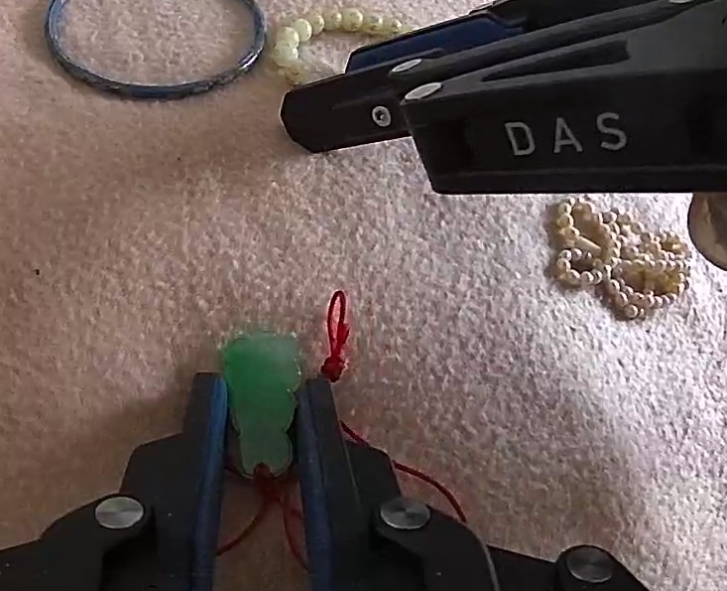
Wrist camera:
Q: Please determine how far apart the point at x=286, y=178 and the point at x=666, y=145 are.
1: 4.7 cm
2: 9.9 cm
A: 2
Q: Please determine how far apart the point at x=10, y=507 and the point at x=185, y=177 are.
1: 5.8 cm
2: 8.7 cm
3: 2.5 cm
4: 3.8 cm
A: 2
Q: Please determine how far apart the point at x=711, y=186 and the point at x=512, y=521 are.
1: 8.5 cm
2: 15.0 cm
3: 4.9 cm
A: 1
